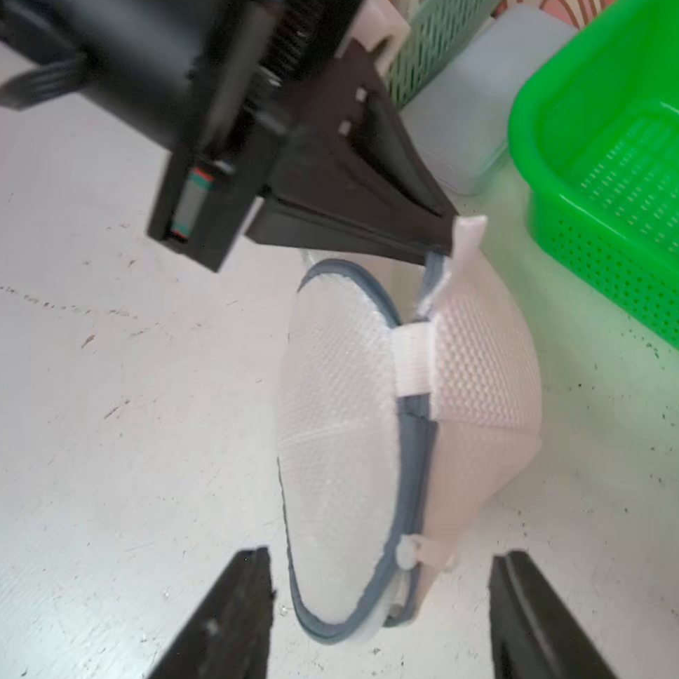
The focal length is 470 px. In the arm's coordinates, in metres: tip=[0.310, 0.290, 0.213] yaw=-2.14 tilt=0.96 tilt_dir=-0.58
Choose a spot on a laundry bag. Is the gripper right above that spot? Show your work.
Laundry bag: at (395, 416)
Going straight down, the gripper lands at: (390, 582)
Offset right in the picture ≈ 0.000 m
Offset up in the picture ≈ 0.048 m
Picture right, in the arm's axes = (cos(yaw), sin(yaw)) = (cos(-2.14), sin(-2.14)) = (-0.539, -0.842)
Picture up, in the arm's axes = (-sin(yaw), cos(yaw)) = (0.842, -0.539)
Move = offset right × picture right + offset up × picture up = 0.000 × (-0.539, -0.842) + 0.048 × (0.842, -0.539) = (0.040, -0.026) m
Goal = tip + move = (0.310, 0.290) + (0.040, -0.026) = (0.350, 0.264) m
Distance to move = √(0.040² + (-0.026)²) = 0.048 m
Lined up (within 0.02 m)? 0.048 ≥ 0.02, so no
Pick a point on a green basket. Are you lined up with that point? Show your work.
Green basket: at (614, 130)
Going straight down, the gripper lands at: (390, 582)
Offset right in the picture ≈ 0.197 m
Offset up in the picture ≈ 0.335 m
Picture right, in the arm's axes = (cos(yaw), sin(yaw)) = (cos(-2.14), sin(-2.14)) = (-0.539, -0.842)
Picture up, in the arm's axes = (-sin(yaw), cos(yaw)) = (0.842, -0.539)
Move = offset right × picture right + offset up × picture up = 0.197 × (-0.539, -0.842) + 0.335 × (0.842, -0.539) = (0.176, -0.346) m
Goal = tip + move = (0.310, 0.290) + (0.176, -0.346) = (0.486, -0.056) m
Distance to move = √(0.176² + (-0.346)²) = 0.388 m
Lined up (within 0.02 m)? 0.388 ≥ 0.02, so no
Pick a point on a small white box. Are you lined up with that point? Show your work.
Small white box: at (461, 116)
Going straight down, the gripper lands at: (390, 582)
Offset right in the picture ≈ 0.055 m
Offset up in the picture ≈ 0.318 m
Picture right, in the arm's axes = (cos(yaw), sin(yaw)) = (cos(-2.14), sin(-2.14)) = (-0.539, -0.842)
Picture up, in the arm's axes = (-sin(yaw), cos(yaw)) = (0.842, -0.539)
Move = offset right × picture right + offset up × picture up = 0.055 × (-0.539, -0.842) + 0.318 × (0.842, -0.539) = (0.238, -0.218) m
Goal = tip + move = (0.310, 0.290) + (0.238, -0.218) = (0.548, 0.072) m
Distance to move = √(0.238² + (-0.218)²) = 0.323 m
Lined up (within 0.02 m)? 0.323 ≥ 0.02, so no
